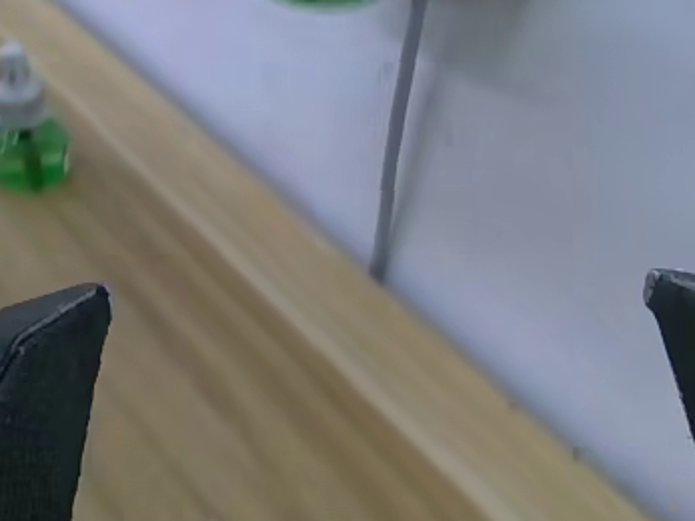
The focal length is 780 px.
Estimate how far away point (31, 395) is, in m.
0.077
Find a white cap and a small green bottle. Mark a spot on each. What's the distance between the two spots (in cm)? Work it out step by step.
White cap: at (21, 91), depth ≈ 40.5 cm
Small green bottle: at (29, 147), depth ≈ 41.5 cm
Offset in the image plane ≈ 2.8 cm
Depth offset = 41.5 - 40.5 = 1.0 cm
Distance = sqrt(offset in the image plane^2 + depth offset^2) = sqrt(2.8^2 + 1.0^2) = 3.0 cm
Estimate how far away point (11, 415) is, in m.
0.072
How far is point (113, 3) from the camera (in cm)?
59.4
